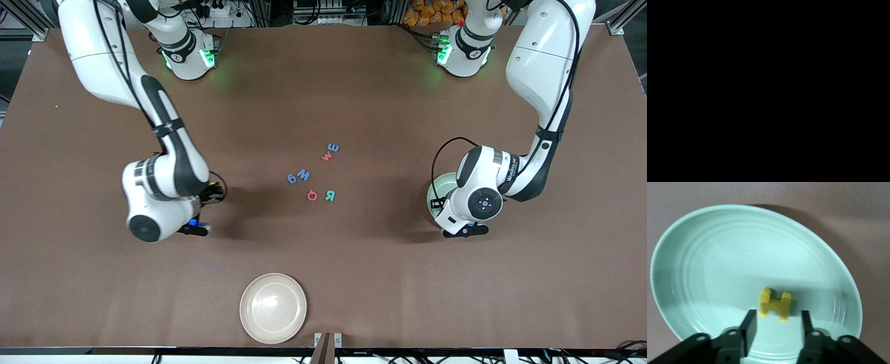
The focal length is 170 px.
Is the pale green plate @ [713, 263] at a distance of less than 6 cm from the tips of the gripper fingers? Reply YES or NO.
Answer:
NO
